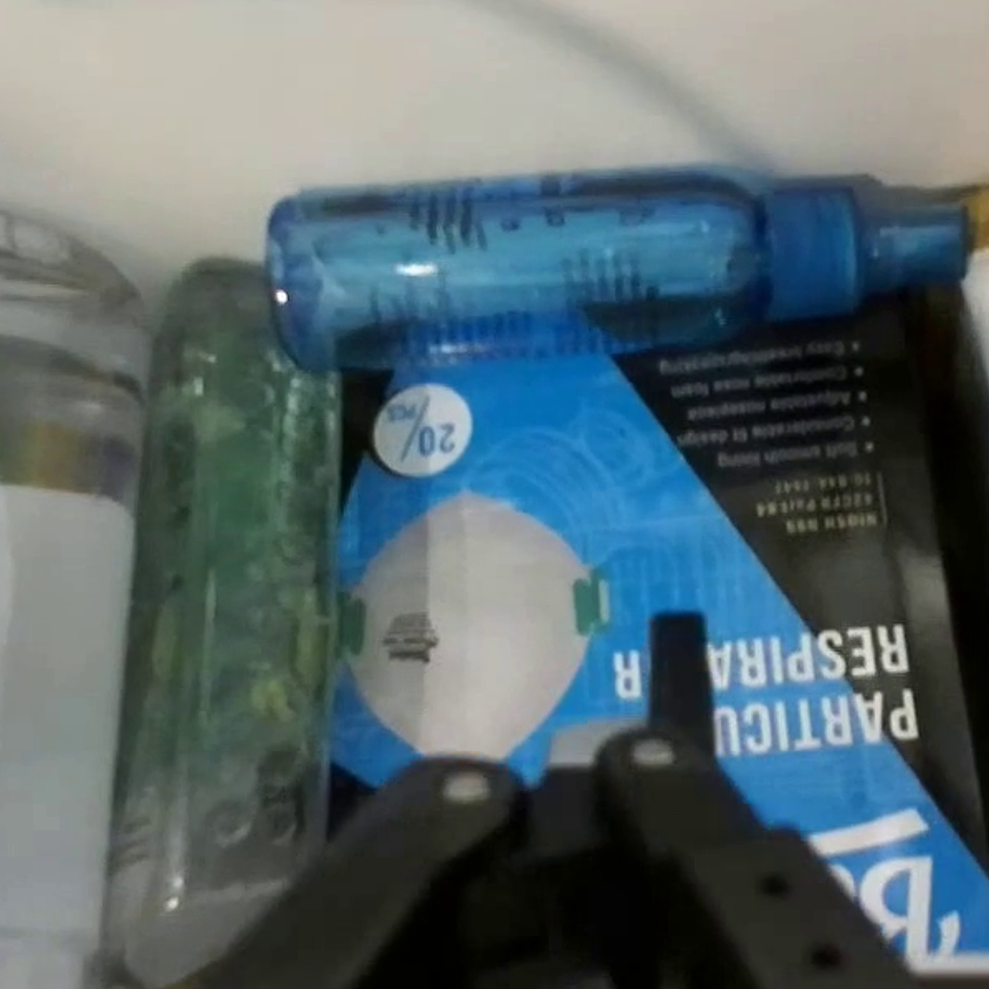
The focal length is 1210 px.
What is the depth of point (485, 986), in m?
0.117
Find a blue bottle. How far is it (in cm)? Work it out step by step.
Position in the image: (645, 257)
Opposite edges: (274, 282), (967, 242)
Size in pixels = √((967 - 274)² + (282 - 242)²) = 694 px
Real size ≈ 12.1 cm
Distance from the camera = focal length × real size / size in pixels = 1210 × 12.1 / 694 = 21.1 cm
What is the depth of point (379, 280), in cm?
20.6
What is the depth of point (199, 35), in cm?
18.4
